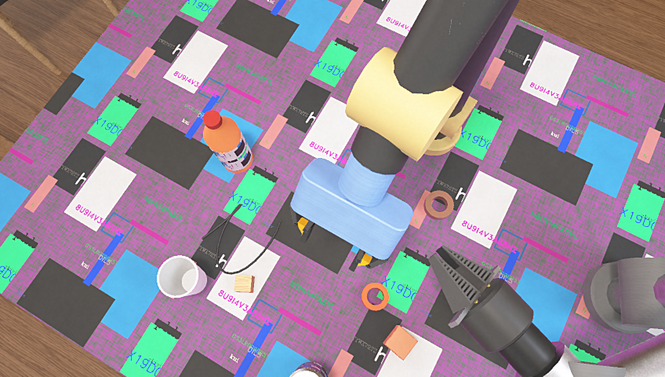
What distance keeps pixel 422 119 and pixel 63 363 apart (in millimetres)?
1870

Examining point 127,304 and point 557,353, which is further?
point 127,304

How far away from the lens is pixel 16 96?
2060 mm

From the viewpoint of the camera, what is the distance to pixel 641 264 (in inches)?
28.88

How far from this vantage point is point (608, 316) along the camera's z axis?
31.93 inches

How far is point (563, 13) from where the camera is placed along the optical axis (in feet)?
6.974

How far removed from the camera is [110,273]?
0.885 m

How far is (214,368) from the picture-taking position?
0.832 meters

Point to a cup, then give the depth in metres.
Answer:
(180, 277), 0.870 metres

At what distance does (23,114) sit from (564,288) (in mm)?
2246

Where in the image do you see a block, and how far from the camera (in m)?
(400, 342), 0.799 m

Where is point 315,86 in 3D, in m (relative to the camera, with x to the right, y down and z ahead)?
(-0.037, -0.224, 0.992)

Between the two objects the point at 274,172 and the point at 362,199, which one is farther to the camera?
the point at 274,172

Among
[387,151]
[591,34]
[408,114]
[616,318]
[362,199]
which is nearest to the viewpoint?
[408,114]

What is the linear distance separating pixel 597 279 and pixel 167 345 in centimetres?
80.8

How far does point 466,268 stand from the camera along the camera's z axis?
571 millimetres

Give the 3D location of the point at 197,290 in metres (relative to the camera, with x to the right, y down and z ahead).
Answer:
(-0.250, 0.189, 0.832)

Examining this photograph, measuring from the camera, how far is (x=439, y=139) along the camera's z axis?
913mm

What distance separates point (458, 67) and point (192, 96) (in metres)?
0.720
